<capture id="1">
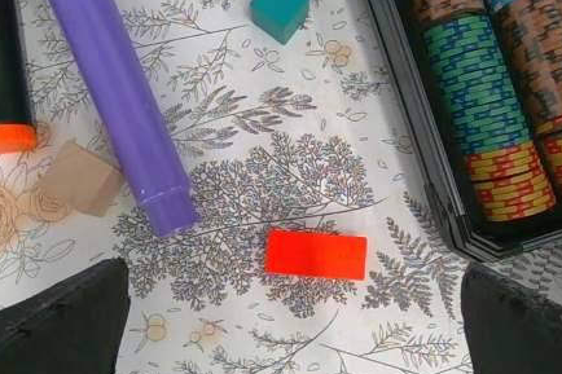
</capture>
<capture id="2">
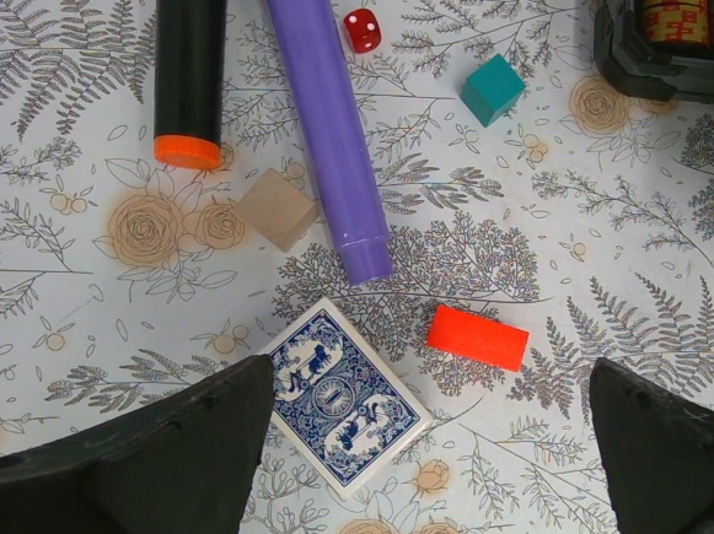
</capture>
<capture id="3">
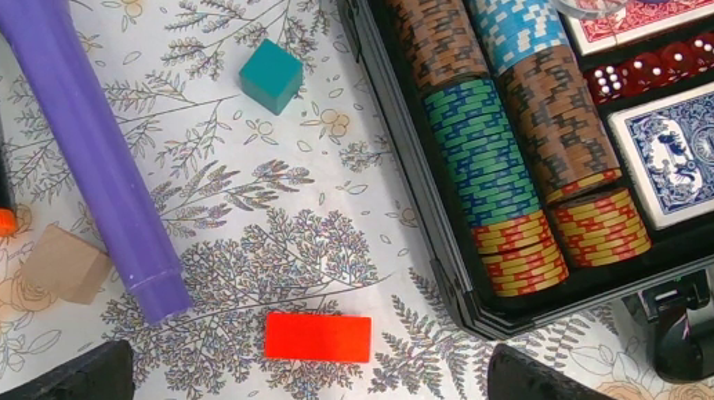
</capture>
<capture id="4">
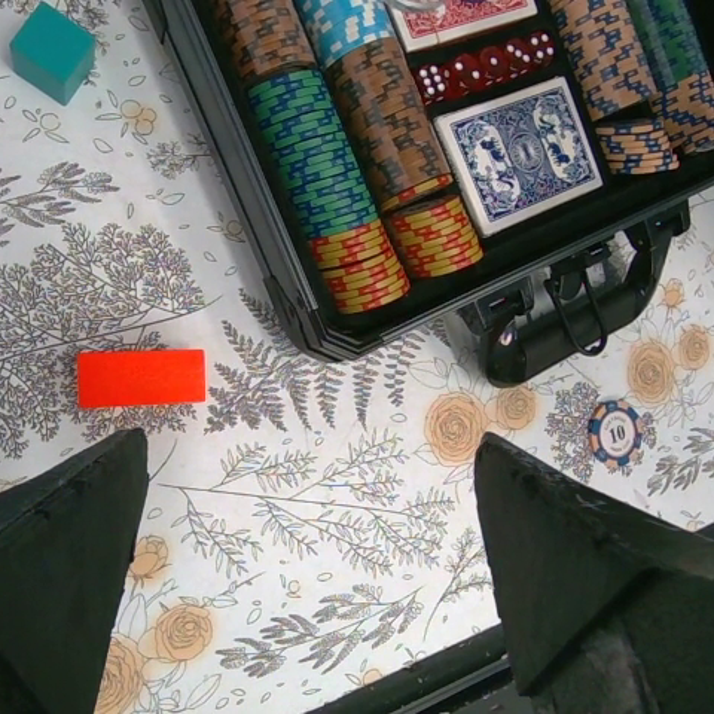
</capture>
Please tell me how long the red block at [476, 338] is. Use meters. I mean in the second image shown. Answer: 0.055 meters
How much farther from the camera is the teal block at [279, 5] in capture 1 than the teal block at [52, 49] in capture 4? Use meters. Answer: 0.051 meters
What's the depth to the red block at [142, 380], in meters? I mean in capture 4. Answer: 0.280 meters
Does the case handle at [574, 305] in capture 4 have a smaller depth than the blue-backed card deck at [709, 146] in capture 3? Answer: no
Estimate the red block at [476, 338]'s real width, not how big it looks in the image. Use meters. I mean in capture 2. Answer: 0.025 meters
